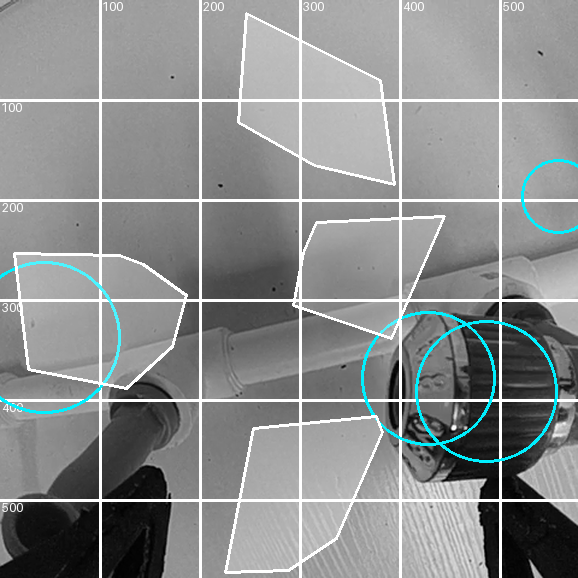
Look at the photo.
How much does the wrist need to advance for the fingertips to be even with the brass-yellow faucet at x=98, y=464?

8 mm.

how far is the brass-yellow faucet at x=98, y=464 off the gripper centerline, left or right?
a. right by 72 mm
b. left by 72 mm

b.

